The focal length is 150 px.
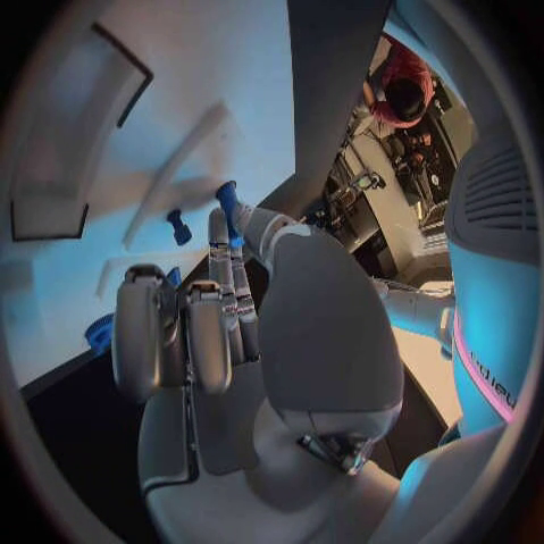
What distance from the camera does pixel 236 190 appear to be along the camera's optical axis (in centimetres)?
15.0

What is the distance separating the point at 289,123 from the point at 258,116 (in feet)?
0.134

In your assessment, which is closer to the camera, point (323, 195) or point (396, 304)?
point (396, 304)

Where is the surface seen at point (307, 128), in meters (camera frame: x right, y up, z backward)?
(0.040, 0.127, -0.139)

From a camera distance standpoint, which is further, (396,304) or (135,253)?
(396,304)

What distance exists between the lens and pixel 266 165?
151 millimetres

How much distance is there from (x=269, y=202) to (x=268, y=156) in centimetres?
11.7

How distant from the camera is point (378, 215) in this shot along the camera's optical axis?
2.106m

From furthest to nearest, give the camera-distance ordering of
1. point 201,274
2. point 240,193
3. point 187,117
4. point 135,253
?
1. point 201,274
2. point 240,193
3. point 135,253
4. point 187,117

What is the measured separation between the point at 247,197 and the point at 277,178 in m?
0.053

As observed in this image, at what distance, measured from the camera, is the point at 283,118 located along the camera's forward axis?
105mm

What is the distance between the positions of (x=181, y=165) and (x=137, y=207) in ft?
0.124

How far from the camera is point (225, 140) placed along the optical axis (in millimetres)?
88

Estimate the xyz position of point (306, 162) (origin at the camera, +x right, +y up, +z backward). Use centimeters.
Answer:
(5.4, 13.8, -21.5)

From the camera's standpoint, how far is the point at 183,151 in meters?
0.072

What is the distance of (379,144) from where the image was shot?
1.644 m

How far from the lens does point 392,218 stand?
78.79 inches

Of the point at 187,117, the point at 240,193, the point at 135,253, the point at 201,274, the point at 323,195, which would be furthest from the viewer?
the point at 323,195

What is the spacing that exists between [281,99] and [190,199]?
0.095 meters

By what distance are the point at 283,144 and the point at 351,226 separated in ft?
4.487

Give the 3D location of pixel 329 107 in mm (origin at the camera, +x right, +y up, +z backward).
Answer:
(65, 146, -124)

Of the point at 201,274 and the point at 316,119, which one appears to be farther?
the point at 201,274

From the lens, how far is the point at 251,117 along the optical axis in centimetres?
8.6
